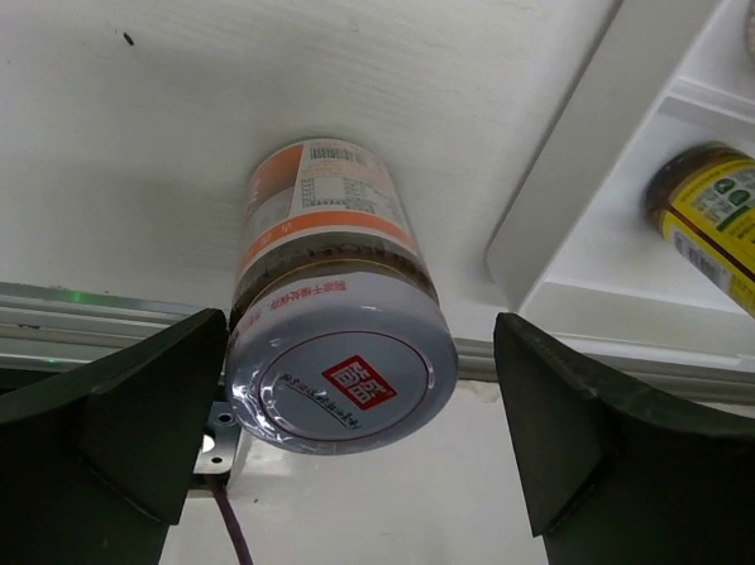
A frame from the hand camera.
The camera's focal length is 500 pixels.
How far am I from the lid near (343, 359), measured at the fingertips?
29 millimeters.
